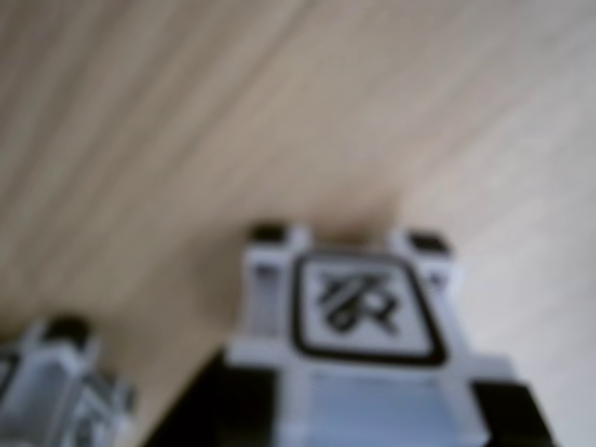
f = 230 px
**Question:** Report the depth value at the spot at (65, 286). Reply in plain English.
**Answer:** 10.3 centimeters from the camera.

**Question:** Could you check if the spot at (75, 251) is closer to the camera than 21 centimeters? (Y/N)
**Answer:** Y

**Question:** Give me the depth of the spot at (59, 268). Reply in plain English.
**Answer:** Roughly 9.9 centimeters.

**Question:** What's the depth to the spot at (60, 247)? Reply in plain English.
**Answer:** Roughly 9.6 centimeters.

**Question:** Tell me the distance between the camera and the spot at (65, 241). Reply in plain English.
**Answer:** Maybe 9.5 centimeters.

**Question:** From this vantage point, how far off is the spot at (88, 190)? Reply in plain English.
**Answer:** About 8.6 centimeters from the camera.

